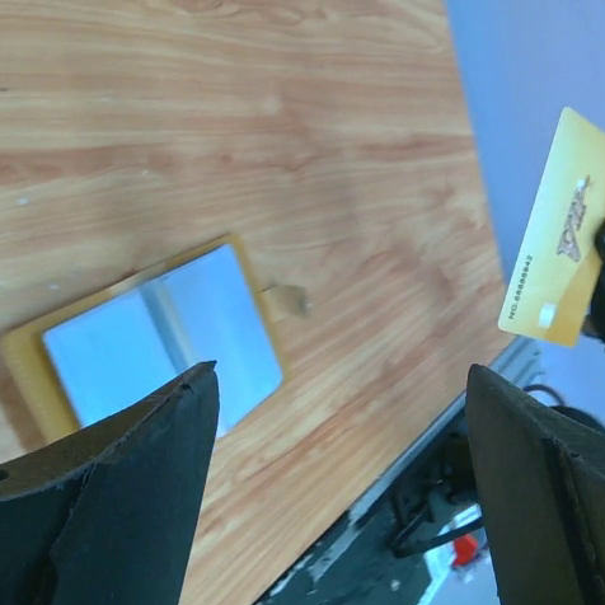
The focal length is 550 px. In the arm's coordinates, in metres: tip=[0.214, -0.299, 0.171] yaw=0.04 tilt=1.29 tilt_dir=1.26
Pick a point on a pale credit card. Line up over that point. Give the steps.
Pale credit card: at (587, 165)
Where the gripper would land: (76, 397)
Offset right in the picture ≈ 0.092 m
Offset up in the picture ≈ 0.087 m
Picture right, in the arm's axes = (cos(yaw), sin(yaw)) = (cos(0.04), sin(0.04)) = (0.999, 0.040)
Picture up, in the arm's axes = (-sin(yaw), cos(yaw)) = (-0.040, 0.999)
Move = offset right · picture right + offset up · picture up = 0.092 · (0.999, 0.040) + 0.087 · (-0.040, 0.999) = (0.088, 0.091) m
New position = tip + move = (0.214, -0.299) + (0.088, 0.091) = (0.302, -0.208) m
Distance to move = √(0.088² + 0.091²) = 0.127 m
Already lined up (within 0.02 m)? 0.127 ≥ 0.02, so no
